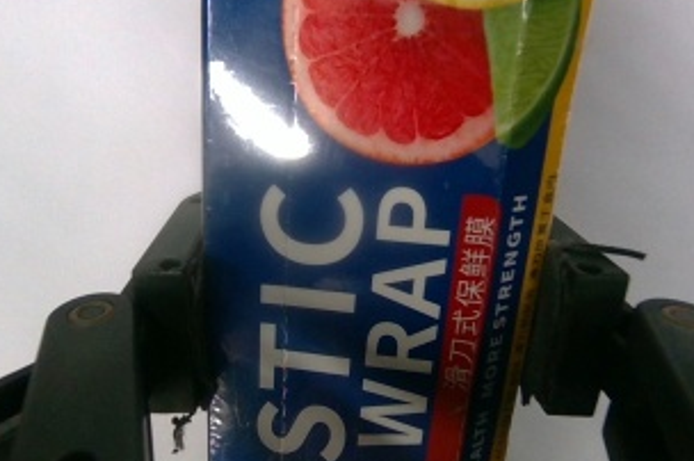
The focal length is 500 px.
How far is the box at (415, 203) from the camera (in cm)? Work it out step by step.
True size ~ 5.1 cm
Edge pixels: (206, 203), (551, 203)
Apparent size = 551 - 206 = 345 px
Depth = focal length * true size / apparent size = 500 * 5.1 / 345 = 7.4 cm
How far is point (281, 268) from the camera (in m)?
0.077
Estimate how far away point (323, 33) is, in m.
0.068
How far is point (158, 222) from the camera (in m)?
0.176
